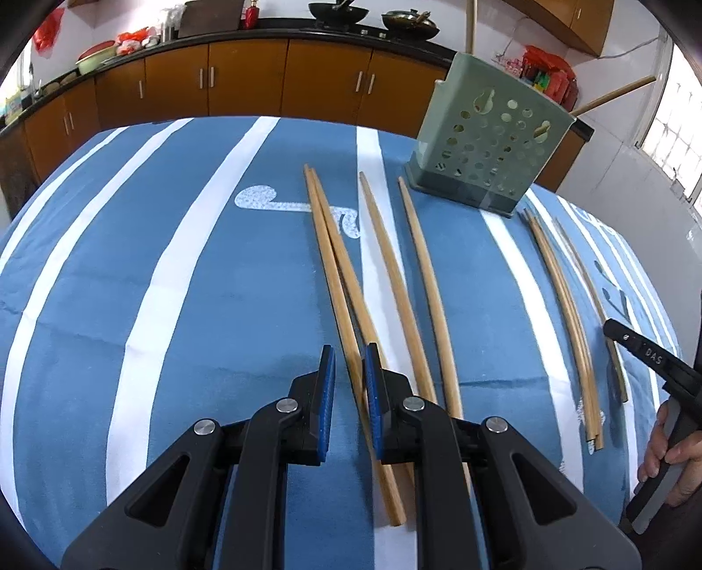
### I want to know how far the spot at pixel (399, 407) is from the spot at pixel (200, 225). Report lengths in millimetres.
Approximately 172 millimetres.

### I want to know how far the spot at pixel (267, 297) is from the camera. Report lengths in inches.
Roughly 5.7 inches.

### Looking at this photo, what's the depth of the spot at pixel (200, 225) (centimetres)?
16.8 centimetres or so.

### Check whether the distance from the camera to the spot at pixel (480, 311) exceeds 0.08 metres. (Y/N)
Y

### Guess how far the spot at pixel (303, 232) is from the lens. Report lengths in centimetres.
18.2 centimetres.

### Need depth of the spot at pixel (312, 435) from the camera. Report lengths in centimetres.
About 6.8 centimetres.

